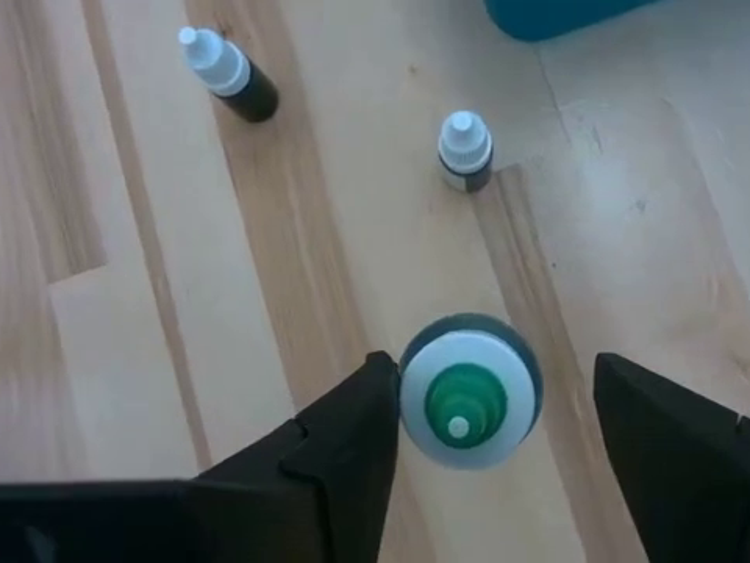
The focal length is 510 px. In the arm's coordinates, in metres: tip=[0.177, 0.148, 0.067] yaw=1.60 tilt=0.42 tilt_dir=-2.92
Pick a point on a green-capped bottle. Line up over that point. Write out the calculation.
Green-capped bottle: at (467, 393)
Spot straight below the gripper: (499, 371)
Error right in the picture ≈ -0.006 m
Error up in the picture ≈ -0.003 m
Picture right, in the arm's axes = (cos(yaw), sin(yaw)) = (cos(1.60), sin(1.60)) = (-0.029, 1.000)
Picture up, in the arm's axes = (-sin(yaw), cos(yaw)) = (-1.000, -0.029)
Move = error right × picture right + error up × picture up = -0.006 × (-0.029, 1.000) + (-0.003) × (-1.000, -0.029) = (0.003, -0.006) m
Goal = tip + move = (0.177, 0.148) + (0.003, -0.006) = (0.180, 0.142) m
Length of the move = √(0.003² + (-0.006)²) = 0.007 m
Lined up already (within 0.02 m)? 0.007 < 0.02, so yes
